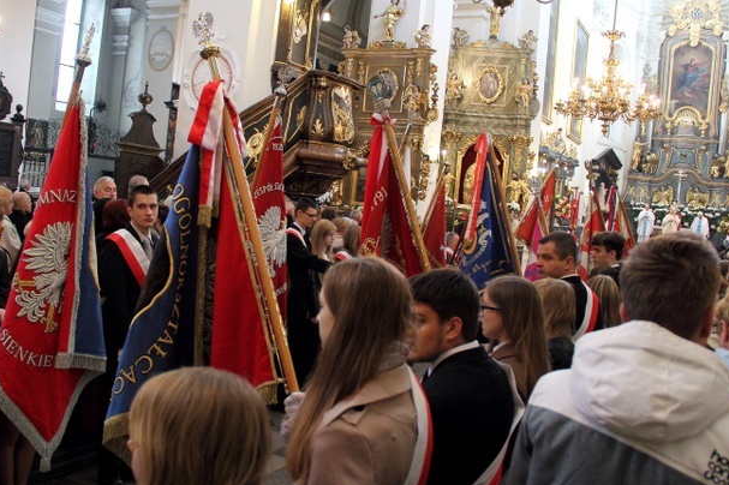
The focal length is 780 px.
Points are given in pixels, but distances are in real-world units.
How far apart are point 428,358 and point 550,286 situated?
1.26 meters

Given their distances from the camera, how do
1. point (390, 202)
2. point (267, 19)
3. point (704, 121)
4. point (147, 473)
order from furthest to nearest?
1. point (704, 121)
2. point (267, 19)
3. point (390, 202)
4. point (147, 473)

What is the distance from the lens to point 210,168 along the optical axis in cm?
370

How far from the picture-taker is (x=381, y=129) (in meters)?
5.59

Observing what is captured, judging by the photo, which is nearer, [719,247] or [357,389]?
[357,389]

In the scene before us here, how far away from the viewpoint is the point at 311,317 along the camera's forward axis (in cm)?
661

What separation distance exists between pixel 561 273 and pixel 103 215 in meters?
2.79

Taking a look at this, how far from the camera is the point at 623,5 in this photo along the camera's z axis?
35.8 metres

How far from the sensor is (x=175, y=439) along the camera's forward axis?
145cm

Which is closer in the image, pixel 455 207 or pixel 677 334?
pixel 677 334

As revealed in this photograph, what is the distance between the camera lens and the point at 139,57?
23.9 meters

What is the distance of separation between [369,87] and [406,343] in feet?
50.0

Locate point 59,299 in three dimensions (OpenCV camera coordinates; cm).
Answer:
(-149, 28, 377)

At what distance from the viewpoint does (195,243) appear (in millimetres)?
3689

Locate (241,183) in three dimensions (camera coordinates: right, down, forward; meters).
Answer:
(-0.58, -0.28, 3.67)

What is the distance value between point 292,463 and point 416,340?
0.65m

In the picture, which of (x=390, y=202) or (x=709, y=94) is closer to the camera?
(x=390, y=202)

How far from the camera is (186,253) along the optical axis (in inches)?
144

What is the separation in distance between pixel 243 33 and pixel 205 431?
1143 centimetres

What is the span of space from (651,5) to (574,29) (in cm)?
1126

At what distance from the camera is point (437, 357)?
2499 millimetres

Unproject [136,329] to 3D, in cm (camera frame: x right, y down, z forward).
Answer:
(-101, 39, 344)

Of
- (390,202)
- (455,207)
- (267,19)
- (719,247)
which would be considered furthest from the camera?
(719,247)
